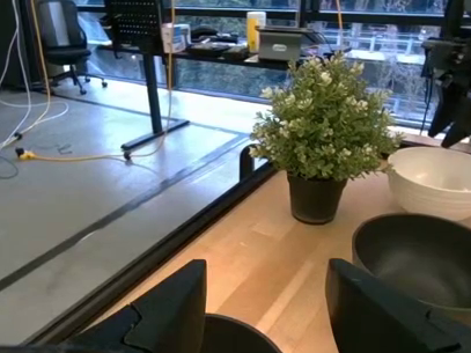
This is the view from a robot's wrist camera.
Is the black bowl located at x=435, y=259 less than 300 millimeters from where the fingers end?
no
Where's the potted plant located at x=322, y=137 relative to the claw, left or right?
right
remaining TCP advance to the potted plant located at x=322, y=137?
34.6 centimeters
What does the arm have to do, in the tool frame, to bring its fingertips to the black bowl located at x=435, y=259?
22.2 centimeters to the right, then 14.5 centimeters down, then 29.2 centimeters forward
